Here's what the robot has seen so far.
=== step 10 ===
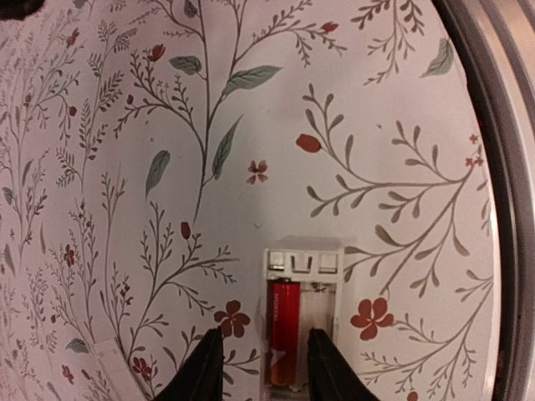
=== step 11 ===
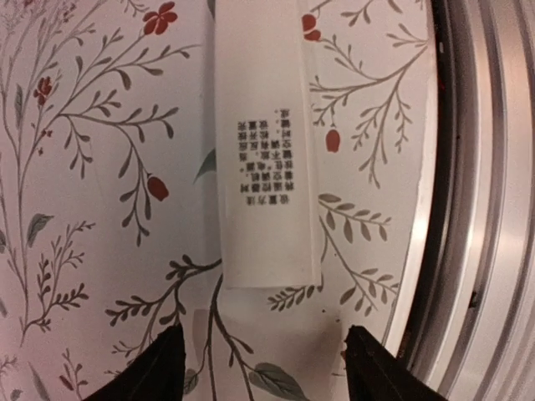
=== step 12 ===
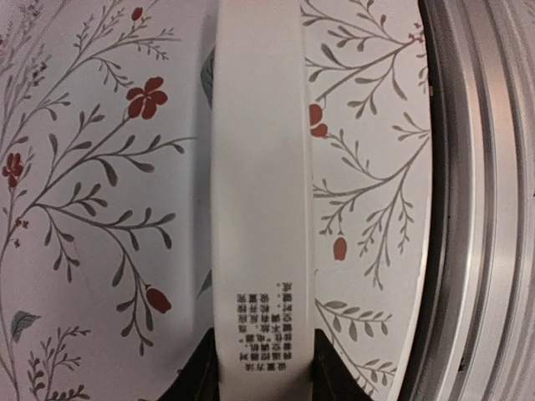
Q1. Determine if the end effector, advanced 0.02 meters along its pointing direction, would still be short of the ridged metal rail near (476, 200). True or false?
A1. True

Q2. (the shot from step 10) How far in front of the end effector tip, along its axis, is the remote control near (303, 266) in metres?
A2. About 0.031 meters, forward only.

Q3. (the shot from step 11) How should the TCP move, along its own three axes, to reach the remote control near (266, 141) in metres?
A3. About 0.000 meters to the left, 0.067 meters up and 0.015 meters forward.

